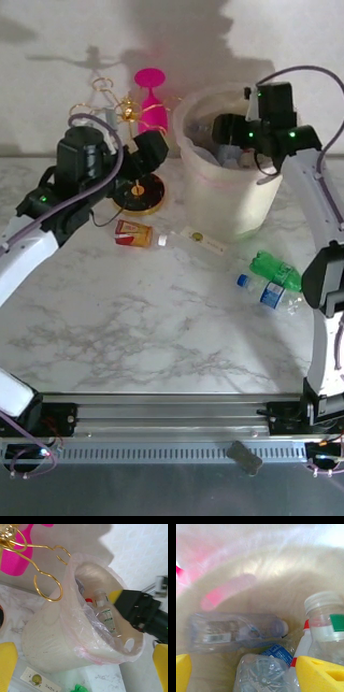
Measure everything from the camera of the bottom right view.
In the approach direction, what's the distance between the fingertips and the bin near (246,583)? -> 11.9 centimetres
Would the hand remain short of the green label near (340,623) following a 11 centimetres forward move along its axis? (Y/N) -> N
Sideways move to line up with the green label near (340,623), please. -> 9.7 centimetres to the right
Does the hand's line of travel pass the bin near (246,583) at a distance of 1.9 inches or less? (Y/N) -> Y
